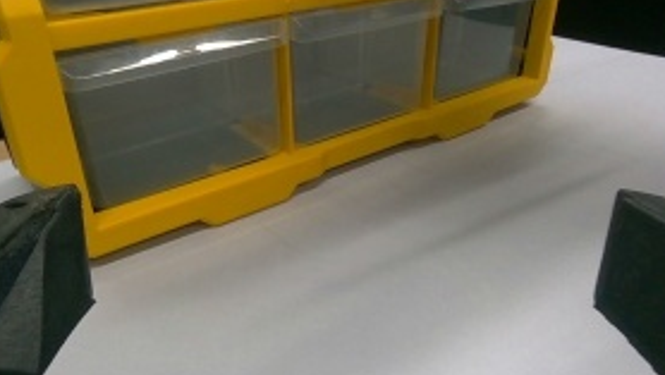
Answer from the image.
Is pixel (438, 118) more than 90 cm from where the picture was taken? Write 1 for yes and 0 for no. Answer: 0
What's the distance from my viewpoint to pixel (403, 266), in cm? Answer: 26.4 cm
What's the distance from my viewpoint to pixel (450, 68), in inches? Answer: 15.3 in
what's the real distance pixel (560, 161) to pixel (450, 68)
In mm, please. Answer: 100 mm
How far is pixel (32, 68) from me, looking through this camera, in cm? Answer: 20.1 cm
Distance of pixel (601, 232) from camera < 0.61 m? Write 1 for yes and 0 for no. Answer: 1
